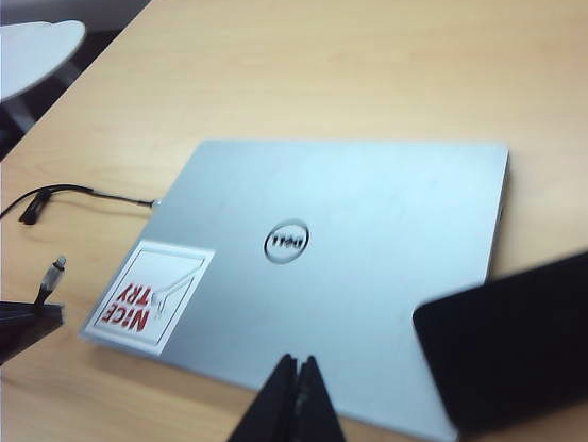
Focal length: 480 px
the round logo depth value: 395 mm
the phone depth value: 291 mm
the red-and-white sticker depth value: 402 mm
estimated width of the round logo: 41 mm
